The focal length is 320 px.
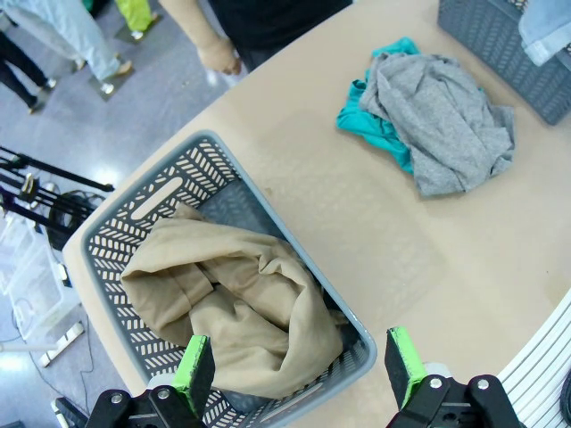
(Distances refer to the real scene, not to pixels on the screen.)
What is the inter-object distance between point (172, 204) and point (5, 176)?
916 mm

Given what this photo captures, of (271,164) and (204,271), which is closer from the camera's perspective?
(204,271)

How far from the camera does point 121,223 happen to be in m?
0.377

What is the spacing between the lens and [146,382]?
0.292 m

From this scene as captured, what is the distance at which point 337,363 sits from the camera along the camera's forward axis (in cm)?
34.2

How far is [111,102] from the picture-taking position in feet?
5.662

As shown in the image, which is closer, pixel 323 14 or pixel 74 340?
pixel 323 14

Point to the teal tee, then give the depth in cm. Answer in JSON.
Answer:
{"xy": [371, 124], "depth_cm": 40.2}

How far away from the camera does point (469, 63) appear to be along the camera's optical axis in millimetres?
429

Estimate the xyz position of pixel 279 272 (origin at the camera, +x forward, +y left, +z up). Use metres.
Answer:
(0.342, 0.006, -0.059)

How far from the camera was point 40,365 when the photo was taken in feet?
4.707

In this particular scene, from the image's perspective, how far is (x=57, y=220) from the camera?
1.584 metres

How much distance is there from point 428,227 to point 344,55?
30.2cm

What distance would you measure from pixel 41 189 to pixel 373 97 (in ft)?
3.676

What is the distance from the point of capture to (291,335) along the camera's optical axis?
289mm

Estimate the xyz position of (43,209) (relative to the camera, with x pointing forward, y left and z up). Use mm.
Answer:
(1665, 1545, 43)

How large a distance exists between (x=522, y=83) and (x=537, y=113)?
0.057m

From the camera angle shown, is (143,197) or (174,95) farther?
(174,95)
